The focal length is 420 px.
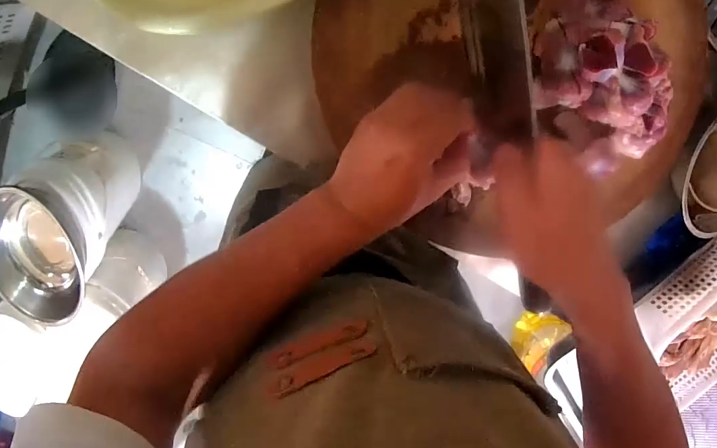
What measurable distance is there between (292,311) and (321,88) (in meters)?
0.174

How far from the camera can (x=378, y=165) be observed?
0.288 meters

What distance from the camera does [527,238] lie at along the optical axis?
25.5 cm

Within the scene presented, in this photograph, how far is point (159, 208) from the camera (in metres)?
1.171

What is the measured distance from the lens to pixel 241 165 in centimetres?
125.4

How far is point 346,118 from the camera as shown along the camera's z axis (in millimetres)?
337

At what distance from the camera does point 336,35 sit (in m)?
0.305

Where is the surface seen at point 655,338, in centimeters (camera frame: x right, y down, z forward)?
(39.0, 15.5, 43.6)

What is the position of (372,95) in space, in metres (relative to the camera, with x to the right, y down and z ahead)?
(0.009, -0.104, 0.328)

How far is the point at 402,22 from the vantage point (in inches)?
11.76

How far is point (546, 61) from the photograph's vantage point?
31.3cm

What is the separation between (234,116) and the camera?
365 millimetres

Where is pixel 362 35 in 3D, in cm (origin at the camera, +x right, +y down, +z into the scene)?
(-0.2, -14.7, 30.4)
